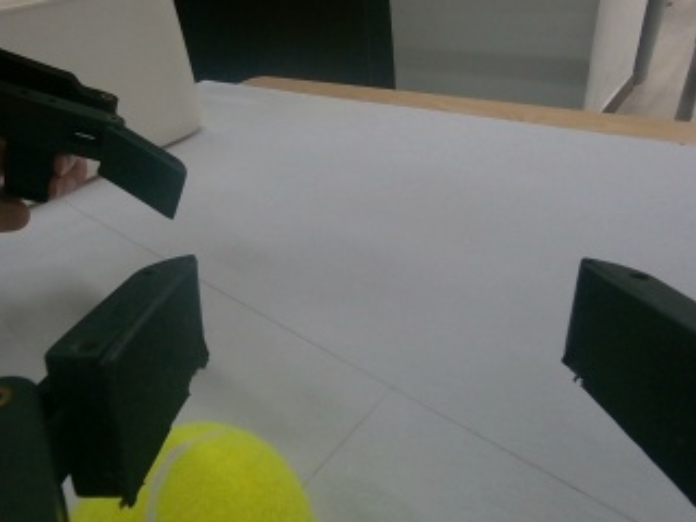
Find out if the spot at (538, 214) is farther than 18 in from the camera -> no
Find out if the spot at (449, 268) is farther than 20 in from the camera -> no
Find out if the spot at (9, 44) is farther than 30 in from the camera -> no
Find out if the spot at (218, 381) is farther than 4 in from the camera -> yes
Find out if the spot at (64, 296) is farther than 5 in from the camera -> yes
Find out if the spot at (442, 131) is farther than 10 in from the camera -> yes
